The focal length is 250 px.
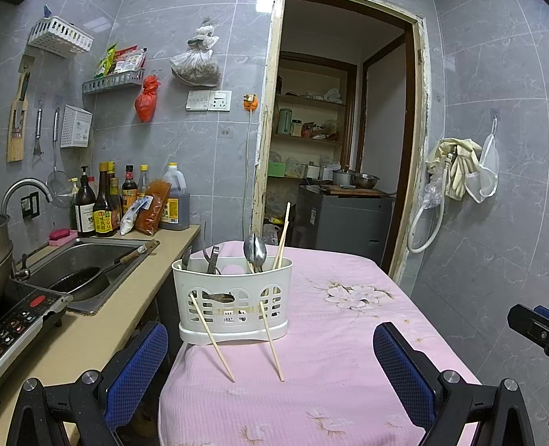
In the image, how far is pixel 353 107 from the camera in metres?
2.035

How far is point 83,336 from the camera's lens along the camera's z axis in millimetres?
291

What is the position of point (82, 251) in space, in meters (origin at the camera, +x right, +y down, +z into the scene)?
(-0.652, 0.074, 0.661)

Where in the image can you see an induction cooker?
(4, 335)

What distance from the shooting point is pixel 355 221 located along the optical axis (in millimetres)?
1433

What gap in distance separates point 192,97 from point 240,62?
0.235 meters

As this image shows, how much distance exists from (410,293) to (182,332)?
1.189m

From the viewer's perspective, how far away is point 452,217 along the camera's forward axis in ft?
2.925

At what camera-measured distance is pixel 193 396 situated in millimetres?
243

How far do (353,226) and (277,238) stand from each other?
2.474 feet

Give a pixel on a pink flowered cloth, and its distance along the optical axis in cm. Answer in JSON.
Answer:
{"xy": [314, 376], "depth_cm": 30.5}

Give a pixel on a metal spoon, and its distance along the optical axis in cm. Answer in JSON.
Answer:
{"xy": [254, 250], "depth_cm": 41.4}

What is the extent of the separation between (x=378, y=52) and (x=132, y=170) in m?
1.959

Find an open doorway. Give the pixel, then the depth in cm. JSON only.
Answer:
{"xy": [334, 153], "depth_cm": 225.8}

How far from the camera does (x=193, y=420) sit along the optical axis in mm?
203

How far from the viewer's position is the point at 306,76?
2093mm

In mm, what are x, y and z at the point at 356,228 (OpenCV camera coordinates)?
(491, 24, 1444)

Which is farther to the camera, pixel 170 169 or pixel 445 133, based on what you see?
pixel 445 133

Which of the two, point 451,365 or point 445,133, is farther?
point 445,133

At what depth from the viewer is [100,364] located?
24.9cm

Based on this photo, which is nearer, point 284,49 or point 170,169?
point 170,169

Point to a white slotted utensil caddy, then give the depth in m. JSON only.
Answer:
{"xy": [232, 299], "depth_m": 0.347}

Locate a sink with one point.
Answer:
[85,267]
